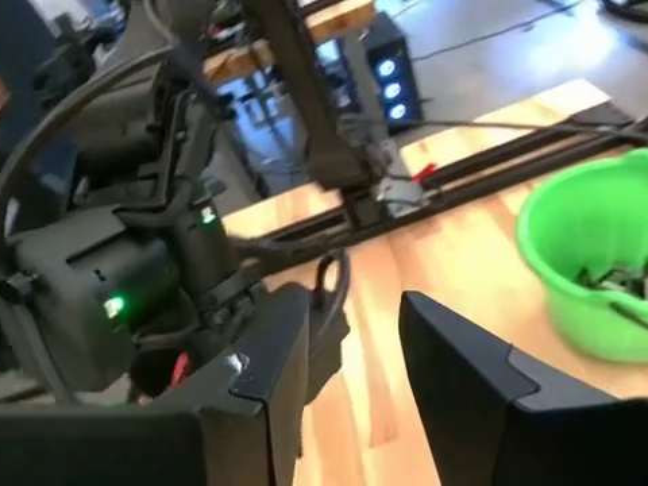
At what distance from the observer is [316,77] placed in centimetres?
47.1

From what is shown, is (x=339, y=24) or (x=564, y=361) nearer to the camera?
(x=564, y=361)

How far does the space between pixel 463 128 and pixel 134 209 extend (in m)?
0.632

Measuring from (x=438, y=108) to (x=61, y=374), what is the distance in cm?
244.2

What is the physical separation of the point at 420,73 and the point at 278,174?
1.310 meters

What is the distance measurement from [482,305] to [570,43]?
8.312 ft

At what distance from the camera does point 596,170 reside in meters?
0.399

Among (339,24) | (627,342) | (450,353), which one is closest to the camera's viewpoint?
(450,353)

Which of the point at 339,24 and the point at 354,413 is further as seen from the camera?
the point at 339,24

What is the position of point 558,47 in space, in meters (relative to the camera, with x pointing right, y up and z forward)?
(1.302, 1.084, 2.411)

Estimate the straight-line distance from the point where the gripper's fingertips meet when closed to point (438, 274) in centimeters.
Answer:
45.5

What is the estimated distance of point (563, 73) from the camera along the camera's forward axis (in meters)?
2.213

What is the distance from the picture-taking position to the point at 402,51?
2.031 meters

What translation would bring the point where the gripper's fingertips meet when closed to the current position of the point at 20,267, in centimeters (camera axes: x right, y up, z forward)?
(-14.3, 0.7, 8.1)

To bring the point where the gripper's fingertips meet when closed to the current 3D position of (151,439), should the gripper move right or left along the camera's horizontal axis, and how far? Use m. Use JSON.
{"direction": "left", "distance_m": 0.024}

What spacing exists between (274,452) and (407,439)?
39.8 centimetres

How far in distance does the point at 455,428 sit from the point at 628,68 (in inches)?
102.43

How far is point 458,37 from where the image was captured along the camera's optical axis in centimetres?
293.9

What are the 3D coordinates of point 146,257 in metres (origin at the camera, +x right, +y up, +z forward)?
(-0.088, -0.007, 0.216)

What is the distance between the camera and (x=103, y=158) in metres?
0.241

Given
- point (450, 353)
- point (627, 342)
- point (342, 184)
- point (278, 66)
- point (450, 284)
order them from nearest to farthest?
point (450, 353) → point (627, 342) → point (278, 66) → point (450, 284) → point (342, 184)

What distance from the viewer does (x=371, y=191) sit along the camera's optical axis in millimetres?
596

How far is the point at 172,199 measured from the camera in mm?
223

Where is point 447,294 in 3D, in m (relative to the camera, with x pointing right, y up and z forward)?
(0.146, -0.061, 0.519)

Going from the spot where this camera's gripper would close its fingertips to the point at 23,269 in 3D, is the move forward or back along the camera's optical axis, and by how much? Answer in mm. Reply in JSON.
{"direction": "forward", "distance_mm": 80}

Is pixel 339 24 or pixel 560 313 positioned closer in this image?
pixel 560 313

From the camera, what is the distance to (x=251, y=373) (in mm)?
66
